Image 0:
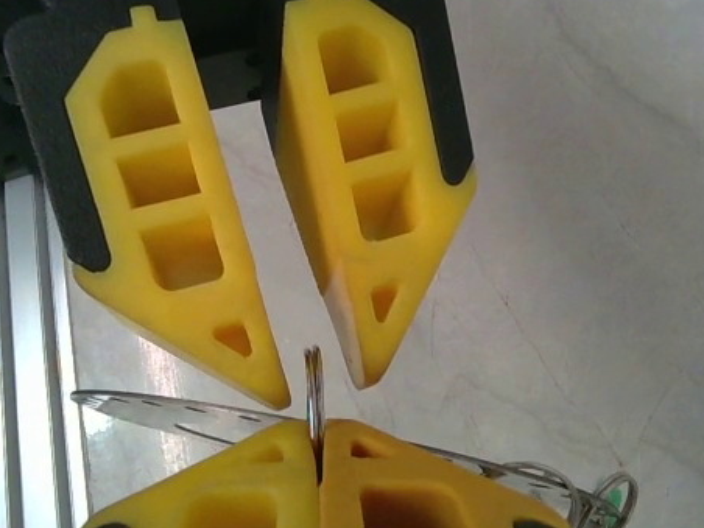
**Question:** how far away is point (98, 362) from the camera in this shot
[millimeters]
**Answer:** Roughly 362 mm from the viewpoint.

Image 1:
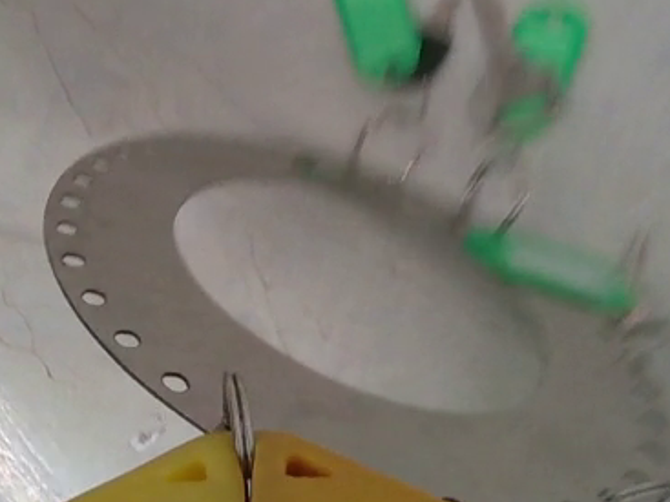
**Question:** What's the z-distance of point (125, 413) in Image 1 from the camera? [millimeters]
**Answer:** It's roughly 220 mm from the lens.

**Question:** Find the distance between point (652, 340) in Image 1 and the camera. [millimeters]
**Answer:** 214 mm or so.

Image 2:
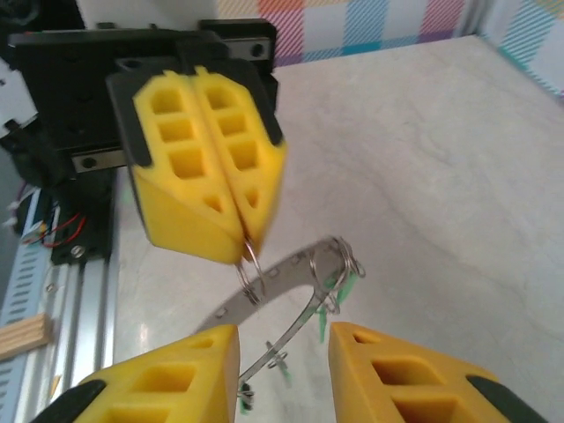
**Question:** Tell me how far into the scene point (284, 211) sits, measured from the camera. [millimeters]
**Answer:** Roughly 457 mm from the viewpoint.

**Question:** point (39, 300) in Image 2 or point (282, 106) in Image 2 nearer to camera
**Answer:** Point (39, 300) in Image 2, I think.

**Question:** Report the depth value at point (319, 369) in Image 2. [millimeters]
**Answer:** Point (319, 369) in Image 2 sits about 337 mm away.

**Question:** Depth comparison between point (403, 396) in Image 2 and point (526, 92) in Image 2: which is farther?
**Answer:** Point (526, 92) in Image 2 is deeper.

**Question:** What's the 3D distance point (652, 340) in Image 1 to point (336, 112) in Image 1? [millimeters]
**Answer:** Around 114 mm, point to point.

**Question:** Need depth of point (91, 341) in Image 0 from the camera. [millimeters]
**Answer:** Roughly 366 mm from the viewpoint.

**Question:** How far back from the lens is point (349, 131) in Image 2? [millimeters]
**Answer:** Approximately 545 mm.

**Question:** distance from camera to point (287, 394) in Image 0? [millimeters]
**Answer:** Approximately 97 mm.

